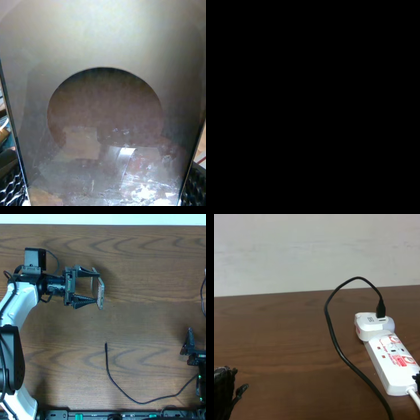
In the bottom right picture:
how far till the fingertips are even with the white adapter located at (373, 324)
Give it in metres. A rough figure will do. 0.24 metres
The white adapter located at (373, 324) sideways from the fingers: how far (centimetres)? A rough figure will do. right 9 centimetres
